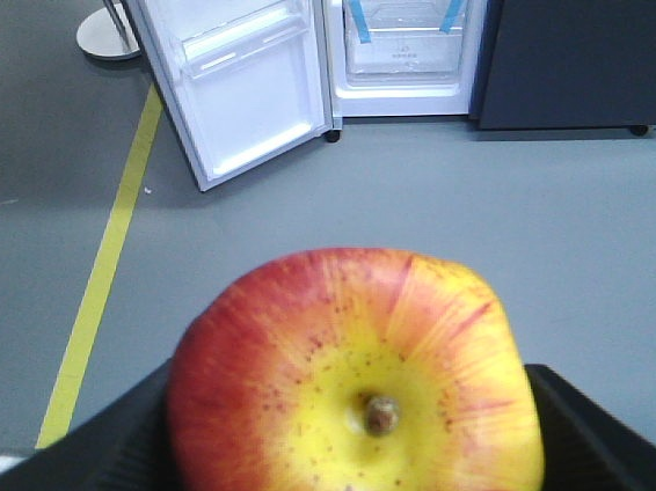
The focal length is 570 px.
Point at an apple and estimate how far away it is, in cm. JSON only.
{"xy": [352, 413], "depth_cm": 9.8}
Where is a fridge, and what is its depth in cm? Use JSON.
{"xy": [257, 78], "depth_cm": 124.8}
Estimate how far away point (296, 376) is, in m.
0.096
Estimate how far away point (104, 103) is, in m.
1.639
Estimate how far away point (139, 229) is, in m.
1.381
